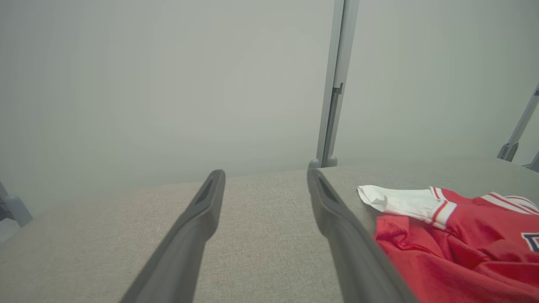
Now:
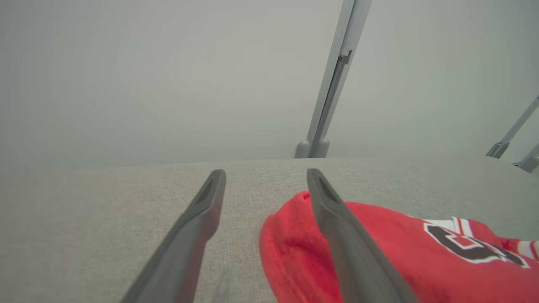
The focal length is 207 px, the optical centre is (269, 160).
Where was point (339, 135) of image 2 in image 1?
[344, 152]
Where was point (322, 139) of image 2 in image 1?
[330, 157]
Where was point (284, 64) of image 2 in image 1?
[289, 100]
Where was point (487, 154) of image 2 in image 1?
[498, 156]
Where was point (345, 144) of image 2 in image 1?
[352, 159]
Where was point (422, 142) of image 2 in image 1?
[425, 151]
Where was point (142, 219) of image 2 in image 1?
hidden
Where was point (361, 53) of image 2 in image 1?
[351, 84]
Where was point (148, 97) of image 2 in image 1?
[189, 135]
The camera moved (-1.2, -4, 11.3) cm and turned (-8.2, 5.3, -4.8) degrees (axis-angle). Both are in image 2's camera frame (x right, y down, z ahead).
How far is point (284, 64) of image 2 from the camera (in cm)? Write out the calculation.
Same point in image 1: (289, 100)
Lens distortion: small
Without the rotation = (289, 100) rotated by (8.2, -5.3, 4.8) degrees = (277, 68)
Shift in x = 277 - 284 = -7 px, too small to triangulate
Estimated depth ≈ 49.6 cm
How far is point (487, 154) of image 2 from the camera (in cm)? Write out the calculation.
Same point in image 1: (498, 156)
Lens distortion: too large to triangulate
Estimated depth ≈ 95.9 cm
